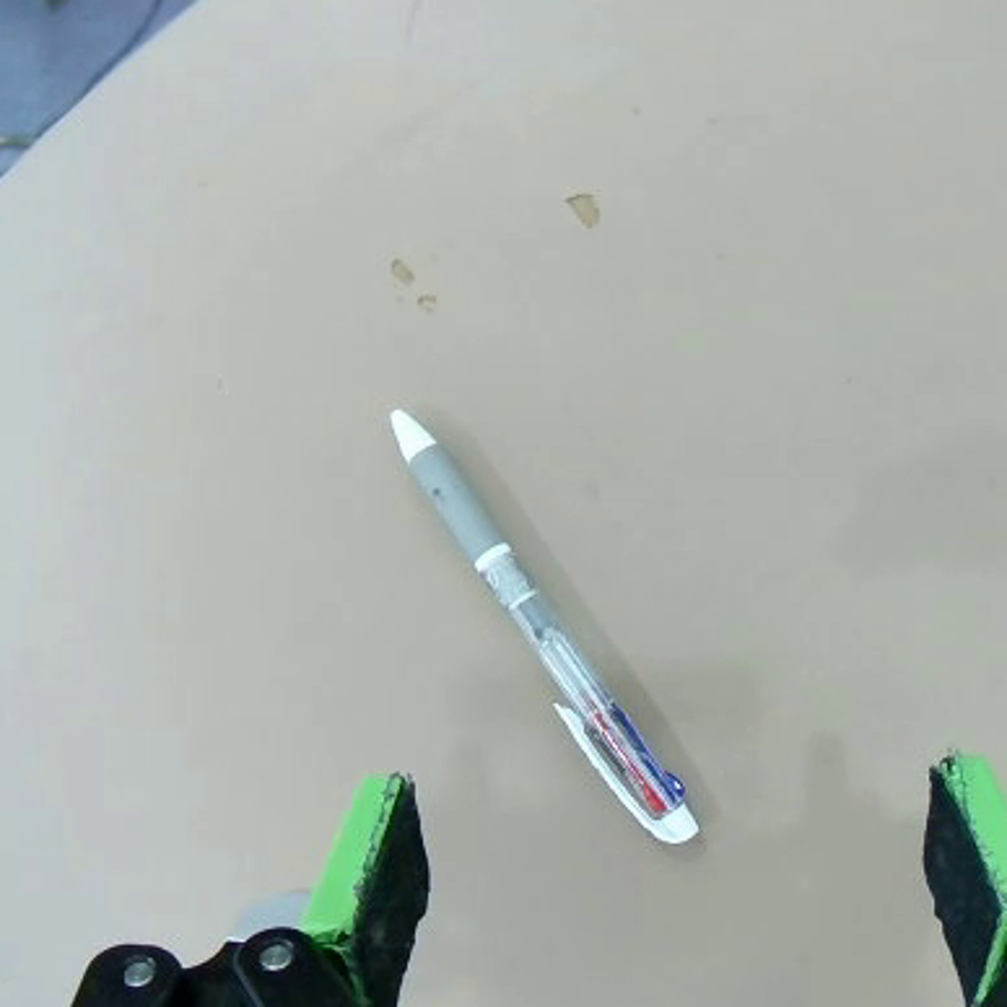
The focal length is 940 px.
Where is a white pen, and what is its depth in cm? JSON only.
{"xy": [541, 637], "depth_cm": 24.4}
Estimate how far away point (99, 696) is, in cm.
26.9
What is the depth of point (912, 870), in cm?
23.0
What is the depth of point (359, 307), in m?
0.269
